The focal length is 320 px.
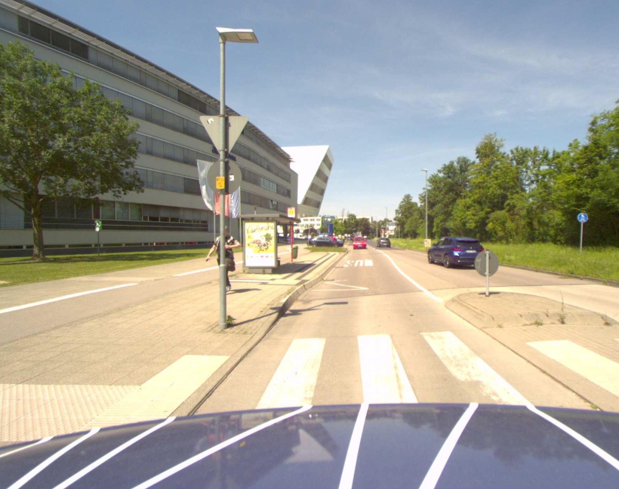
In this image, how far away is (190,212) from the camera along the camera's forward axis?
39.9 meters

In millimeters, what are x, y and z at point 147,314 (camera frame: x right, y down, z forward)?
(-3208, 1442, 7370)

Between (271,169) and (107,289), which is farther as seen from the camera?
(271,169)

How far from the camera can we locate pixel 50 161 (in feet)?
57.7

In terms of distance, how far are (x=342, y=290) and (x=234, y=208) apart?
24676 millimetres

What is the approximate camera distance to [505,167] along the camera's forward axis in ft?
123

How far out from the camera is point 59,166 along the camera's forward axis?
1818 centimetres

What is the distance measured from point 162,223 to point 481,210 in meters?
41.5

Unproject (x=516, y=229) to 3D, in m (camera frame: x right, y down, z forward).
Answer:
(25.55, -1.75, 35.56)

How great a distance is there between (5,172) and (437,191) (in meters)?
69.8

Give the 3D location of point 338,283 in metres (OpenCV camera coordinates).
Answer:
(1.25, 1.52, 12.64)

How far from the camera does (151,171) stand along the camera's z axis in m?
35.0

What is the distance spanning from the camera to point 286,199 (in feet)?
218

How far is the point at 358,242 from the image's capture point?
3856 centimetres

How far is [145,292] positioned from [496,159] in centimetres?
4958

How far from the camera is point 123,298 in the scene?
9264 mm

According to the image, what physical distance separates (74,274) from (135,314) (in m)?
8.63

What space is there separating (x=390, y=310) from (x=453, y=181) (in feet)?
195

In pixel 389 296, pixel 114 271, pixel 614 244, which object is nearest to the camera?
pixel 389 296

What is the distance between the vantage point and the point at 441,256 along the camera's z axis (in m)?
15.8

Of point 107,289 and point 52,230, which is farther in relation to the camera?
point 52,230

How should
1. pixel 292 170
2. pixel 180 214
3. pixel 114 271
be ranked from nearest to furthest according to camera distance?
pixel 114 271, pixel 180 214, pixel 292 170

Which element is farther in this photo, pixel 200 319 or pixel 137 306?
pixel 137 306
